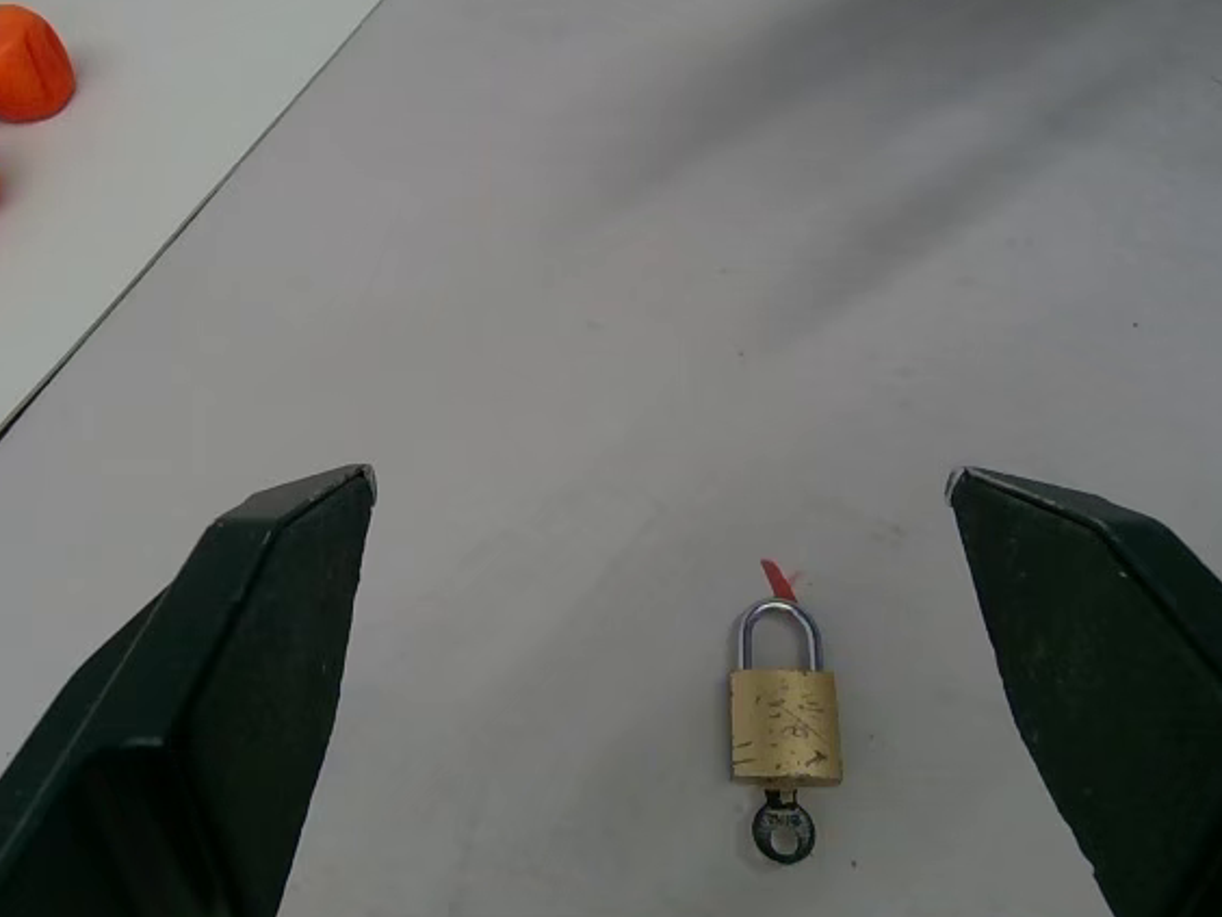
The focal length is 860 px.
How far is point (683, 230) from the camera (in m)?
0.267
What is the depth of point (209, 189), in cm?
29.4
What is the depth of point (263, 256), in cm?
27.5
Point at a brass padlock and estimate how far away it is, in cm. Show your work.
Location: (787, 744)
Endpoints: (780, 598), (791, 861)
Size in the image = √((791 - 780)² + (861 - 598)²) = 263 px
Actual size ≈ 5.5 cm
Depth = focal length × actual size / size in the image = 860 × 5.5 / 263 = 18.0 cm
